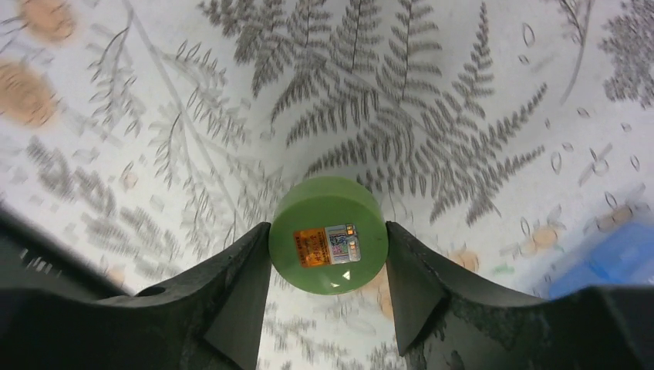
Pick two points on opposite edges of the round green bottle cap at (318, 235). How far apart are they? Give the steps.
Actual size ~ 4.5 cm
Edges: (269, 235), (386, 235)
Size in pixels = 386 - 269 = 117 px
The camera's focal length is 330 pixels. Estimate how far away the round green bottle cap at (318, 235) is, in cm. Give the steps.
Distance = focal length * actual size / size in pixels = 330 * 4.5 / 117 = 12.7 cm
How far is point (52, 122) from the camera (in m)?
0.153
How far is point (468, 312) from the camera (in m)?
0.056
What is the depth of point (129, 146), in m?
0.156
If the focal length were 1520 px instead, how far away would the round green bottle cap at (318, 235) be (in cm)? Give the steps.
Distance = focal length * actual size / size in pixels = 1520 * 4.5 / 117 = 58.5 cm
